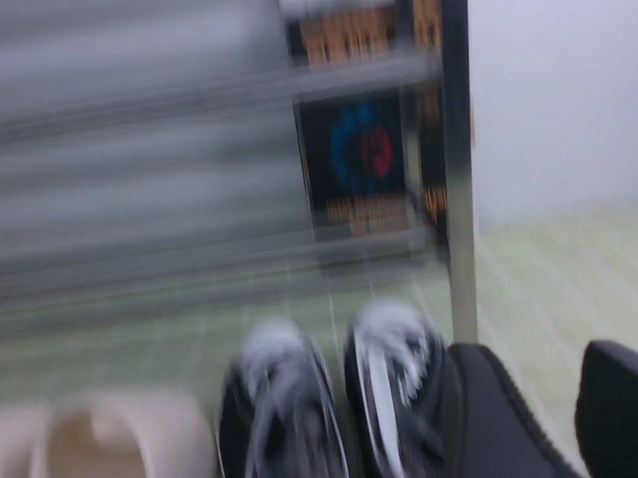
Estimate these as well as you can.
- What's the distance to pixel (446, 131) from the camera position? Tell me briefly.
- Roughly 50.4 cm.
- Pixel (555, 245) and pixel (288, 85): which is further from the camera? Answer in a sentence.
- Pixel (555, 245), it's more distant.
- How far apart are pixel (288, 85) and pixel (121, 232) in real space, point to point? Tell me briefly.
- Estimated: 36.5 cm.
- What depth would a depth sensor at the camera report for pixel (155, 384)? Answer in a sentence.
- The depth is 61.6 cm.
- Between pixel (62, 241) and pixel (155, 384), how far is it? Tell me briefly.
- About 31.4 cm, straight-line.
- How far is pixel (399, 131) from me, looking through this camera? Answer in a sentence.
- I'd estimate 72.0 cm.
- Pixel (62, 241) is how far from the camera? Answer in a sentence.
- I'd estimate 82.2 cm.
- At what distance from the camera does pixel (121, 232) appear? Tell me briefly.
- 82.3 cm.
